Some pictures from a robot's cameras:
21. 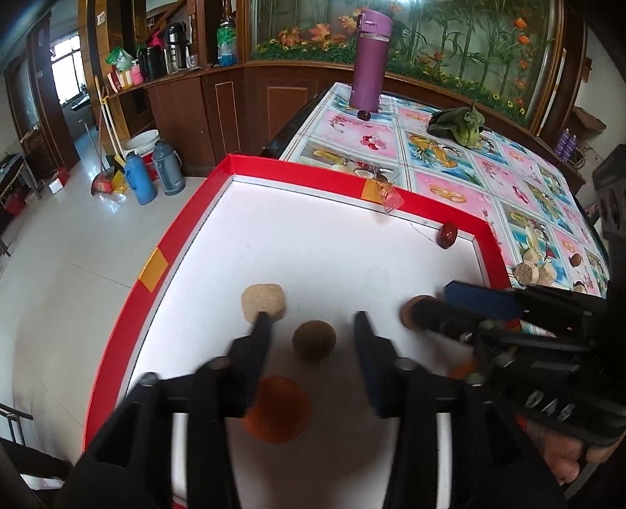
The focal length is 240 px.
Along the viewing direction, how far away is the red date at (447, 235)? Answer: 0.189 meters
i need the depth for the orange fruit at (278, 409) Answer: 0.091 meters
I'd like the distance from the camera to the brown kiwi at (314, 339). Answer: 0.118 meters
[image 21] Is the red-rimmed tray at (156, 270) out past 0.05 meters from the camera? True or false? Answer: True
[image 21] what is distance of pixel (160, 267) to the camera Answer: 0.134 meters
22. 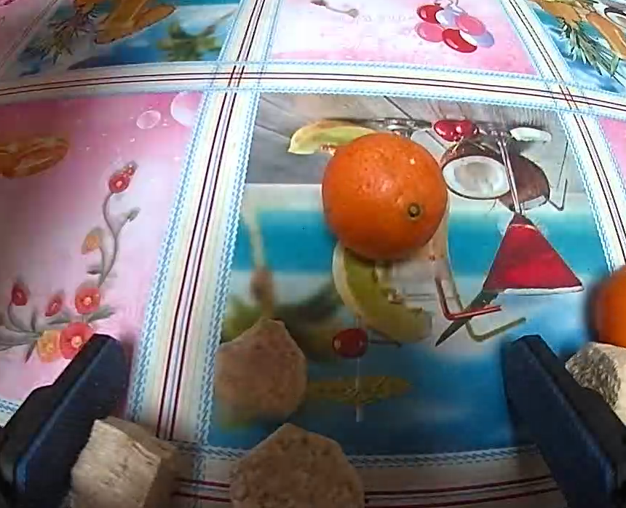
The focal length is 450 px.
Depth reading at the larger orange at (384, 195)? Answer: 0.105 meters
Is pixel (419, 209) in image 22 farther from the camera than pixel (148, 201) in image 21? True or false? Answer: False
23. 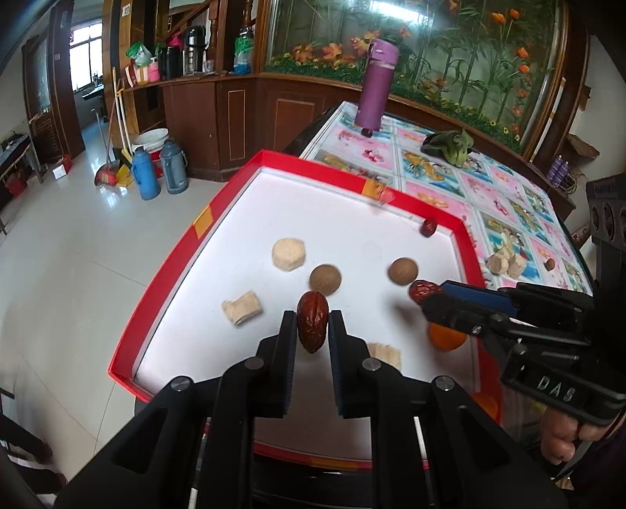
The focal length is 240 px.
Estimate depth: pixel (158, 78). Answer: 0.957 meters
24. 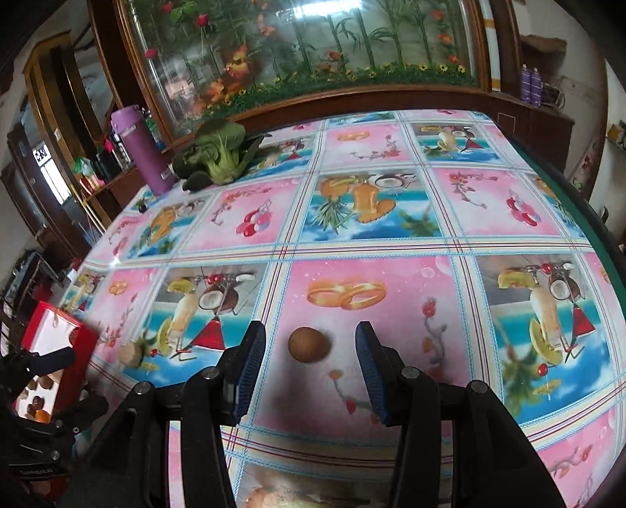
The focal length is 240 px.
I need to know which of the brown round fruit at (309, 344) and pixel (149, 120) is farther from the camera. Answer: Pixel (149, 120)
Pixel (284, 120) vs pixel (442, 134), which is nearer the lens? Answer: Pixel (442, 134)
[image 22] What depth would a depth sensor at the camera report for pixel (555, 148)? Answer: 0.152 meters
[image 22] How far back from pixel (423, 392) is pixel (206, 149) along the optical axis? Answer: 0.041 meters
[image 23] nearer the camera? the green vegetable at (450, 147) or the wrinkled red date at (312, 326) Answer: The wrinkled red date
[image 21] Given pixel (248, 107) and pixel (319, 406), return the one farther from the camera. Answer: Pixel (248, 107)
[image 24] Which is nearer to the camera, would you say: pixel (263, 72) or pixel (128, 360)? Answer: Pixel (128, 360)
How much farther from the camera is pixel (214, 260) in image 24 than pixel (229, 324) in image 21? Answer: 0.088 meters
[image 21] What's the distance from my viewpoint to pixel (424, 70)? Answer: 0.877 meters
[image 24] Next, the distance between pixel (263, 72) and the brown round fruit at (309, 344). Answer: 1.298 meters
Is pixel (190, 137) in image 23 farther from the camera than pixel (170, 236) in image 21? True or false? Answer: True
